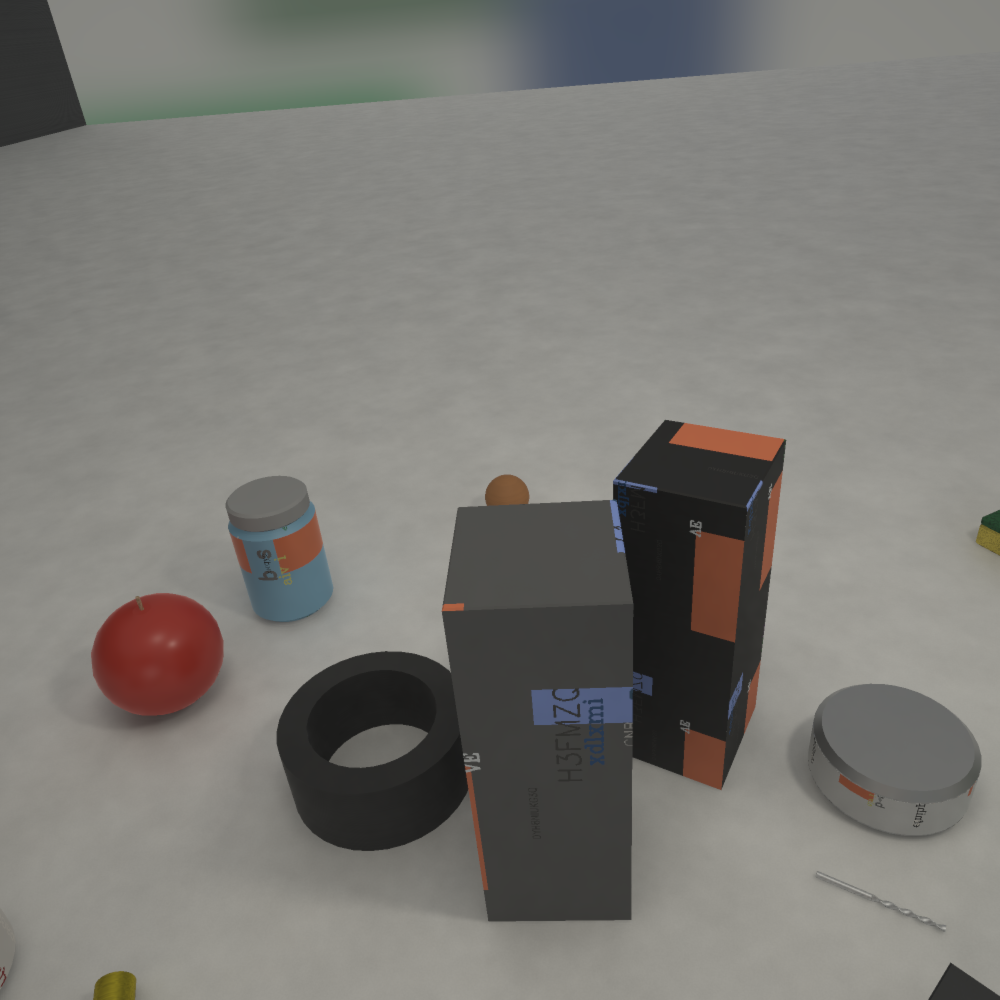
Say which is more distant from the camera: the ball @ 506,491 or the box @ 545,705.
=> ball
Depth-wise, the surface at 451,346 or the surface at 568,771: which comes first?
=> surface at 568,771
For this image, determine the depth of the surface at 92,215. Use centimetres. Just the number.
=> 218.6
